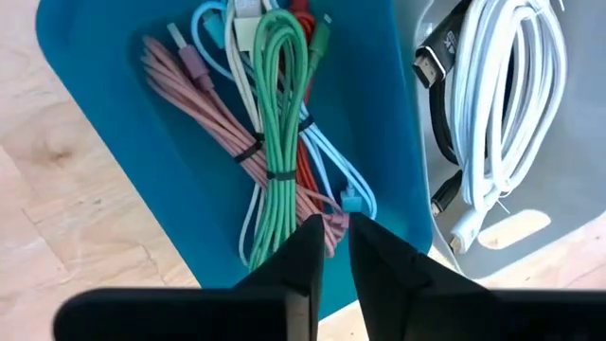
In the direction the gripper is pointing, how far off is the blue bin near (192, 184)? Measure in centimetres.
6.4cm
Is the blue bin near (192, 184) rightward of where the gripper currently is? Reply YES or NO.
NO
